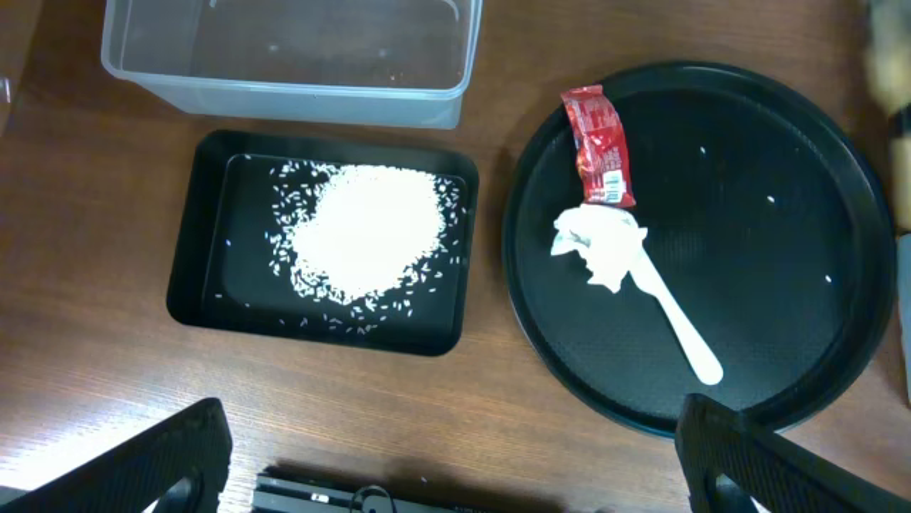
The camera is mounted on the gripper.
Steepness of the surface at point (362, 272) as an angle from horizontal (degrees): 1°
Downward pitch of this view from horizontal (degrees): 81°
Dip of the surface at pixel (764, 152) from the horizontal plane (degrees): 1°
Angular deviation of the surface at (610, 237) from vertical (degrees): 71°
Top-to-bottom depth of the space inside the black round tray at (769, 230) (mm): 16mm
